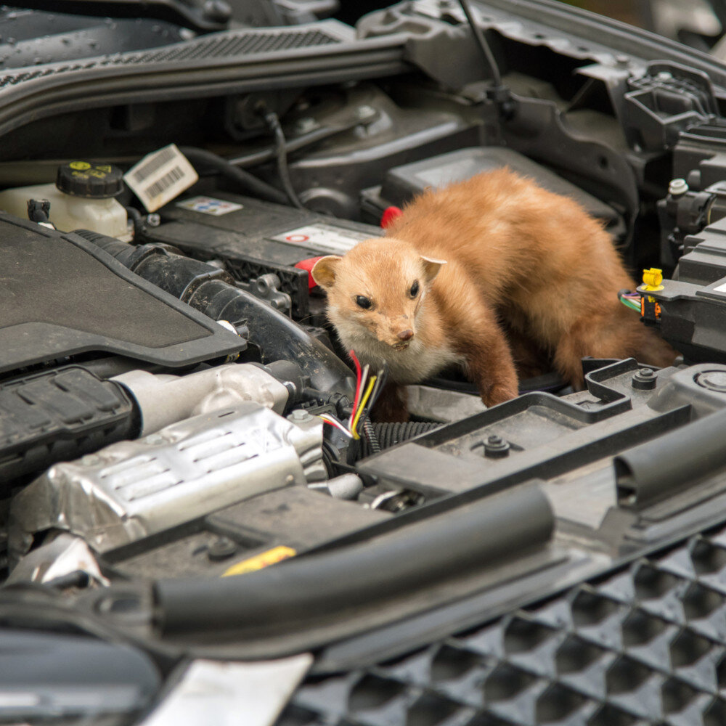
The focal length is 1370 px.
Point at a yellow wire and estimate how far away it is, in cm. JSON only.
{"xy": [362, 406], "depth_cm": 95.3}
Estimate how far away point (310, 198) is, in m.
1.317
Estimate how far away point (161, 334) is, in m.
0.906
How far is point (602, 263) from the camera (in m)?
1.241
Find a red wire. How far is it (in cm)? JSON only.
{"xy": [357, 382], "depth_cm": 100.2}
